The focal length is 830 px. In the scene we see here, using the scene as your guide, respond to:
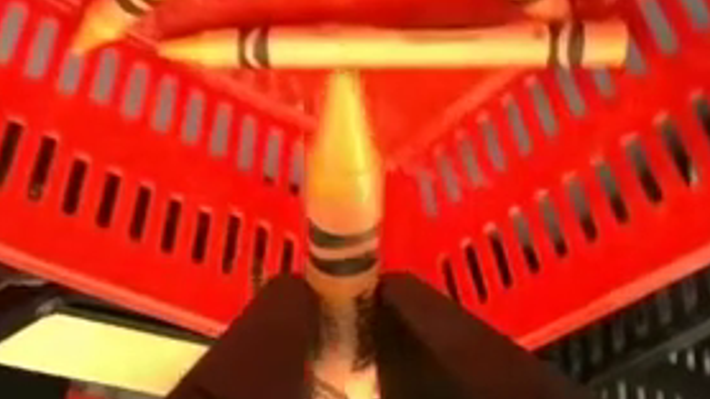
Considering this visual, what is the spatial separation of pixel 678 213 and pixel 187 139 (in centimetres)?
9.5

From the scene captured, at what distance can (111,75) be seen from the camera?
0.165 meters

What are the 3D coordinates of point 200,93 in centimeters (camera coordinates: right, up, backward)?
(-3.4, 2.3, -17.7)

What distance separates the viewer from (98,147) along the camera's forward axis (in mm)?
158

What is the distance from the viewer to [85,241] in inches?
5.78

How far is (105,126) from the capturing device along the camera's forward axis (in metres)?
0.161

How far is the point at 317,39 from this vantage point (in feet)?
0.524

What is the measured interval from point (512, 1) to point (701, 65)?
3.4 cm

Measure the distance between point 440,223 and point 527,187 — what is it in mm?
23

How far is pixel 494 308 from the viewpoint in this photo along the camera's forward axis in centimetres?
17.7

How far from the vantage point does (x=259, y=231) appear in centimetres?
17.7

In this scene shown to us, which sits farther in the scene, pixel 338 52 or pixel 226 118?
pixel 226 118

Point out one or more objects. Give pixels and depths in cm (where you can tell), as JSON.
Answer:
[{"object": "labelled shaft", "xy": [330, 397]}, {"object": "orange crayon", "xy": [340, 277], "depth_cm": 9.6}]

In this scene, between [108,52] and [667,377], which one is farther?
[667,377]

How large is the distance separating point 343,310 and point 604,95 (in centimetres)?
8.8

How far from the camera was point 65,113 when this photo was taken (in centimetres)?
15.5

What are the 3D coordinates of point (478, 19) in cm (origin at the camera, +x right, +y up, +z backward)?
(2.3, 3.5, -16.4)

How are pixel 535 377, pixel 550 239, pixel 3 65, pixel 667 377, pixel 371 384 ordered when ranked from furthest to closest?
pixel 667 377
pixel 550 239
pixel 3 65
pixel 371 384
pixel 535 377
